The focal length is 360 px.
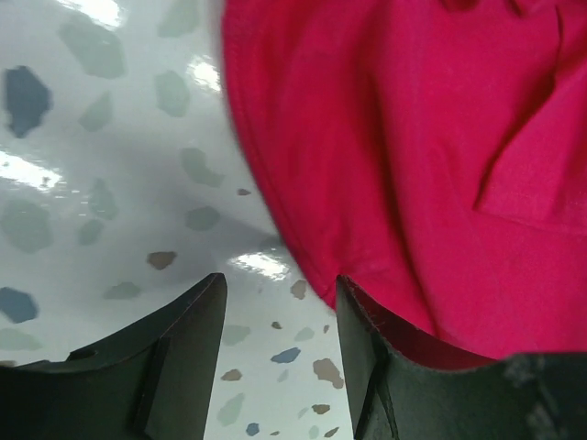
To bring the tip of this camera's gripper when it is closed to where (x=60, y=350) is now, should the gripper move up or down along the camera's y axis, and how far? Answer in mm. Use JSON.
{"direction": "down", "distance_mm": 27}

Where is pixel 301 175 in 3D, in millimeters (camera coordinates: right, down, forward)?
(1, -20, 154)

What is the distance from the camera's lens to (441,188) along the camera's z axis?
18.2cm

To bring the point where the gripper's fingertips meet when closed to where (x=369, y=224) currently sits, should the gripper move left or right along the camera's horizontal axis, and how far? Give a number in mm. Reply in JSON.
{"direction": "right", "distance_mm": 42}

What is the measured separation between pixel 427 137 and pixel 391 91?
0.115 ft

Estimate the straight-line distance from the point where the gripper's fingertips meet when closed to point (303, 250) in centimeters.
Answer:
2.4

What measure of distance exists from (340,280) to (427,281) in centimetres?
8.3

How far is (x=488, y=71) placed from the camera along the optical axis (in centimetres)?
17.1

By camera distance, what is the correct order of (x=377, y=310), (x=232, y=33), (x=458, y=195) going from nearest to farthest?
(x=377, y=310) → (x=232, y=33) → (x=458, y=195)

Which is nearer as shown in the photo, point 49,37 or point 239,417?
point 49,37

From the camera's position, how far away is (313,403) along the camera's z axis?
0.683 feet

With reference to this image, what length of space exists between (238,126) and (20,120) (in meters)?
0.070

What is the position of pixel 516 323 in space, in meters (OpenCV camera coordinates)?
(0.154, 0.071, 0.250)

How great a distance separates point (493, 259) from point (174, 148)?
19.6 centimetres

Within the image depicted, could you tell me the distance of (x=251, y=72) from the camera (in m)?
0.130

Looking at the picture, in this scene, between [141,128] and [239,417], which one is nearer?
[141,128]

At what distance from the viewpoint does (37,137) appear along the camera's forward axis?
116 mm

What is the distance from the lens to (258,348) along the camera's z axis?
180 millimetres

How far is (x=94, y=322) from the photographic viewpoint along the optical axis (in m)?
0.144

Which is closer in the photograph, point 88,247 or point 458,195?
point 88,247

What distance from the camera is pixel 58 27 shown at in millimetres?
109

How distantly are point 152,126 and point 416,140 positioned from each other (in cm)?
11.0

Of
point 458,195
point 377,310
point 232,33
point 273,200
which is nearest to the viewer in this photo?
point 377,310

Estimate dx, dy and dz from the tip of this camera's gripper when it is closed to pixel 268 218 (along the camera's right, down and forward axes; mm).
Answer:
(-6, -26, 10)

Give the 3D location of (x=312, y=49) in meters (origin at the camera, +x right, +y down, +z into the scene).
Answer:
(0.005, -0.065, 0.134)

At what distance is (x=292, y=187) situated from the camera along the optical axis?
0.505ft

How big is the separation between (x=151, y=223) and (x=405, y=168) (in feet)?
0.368
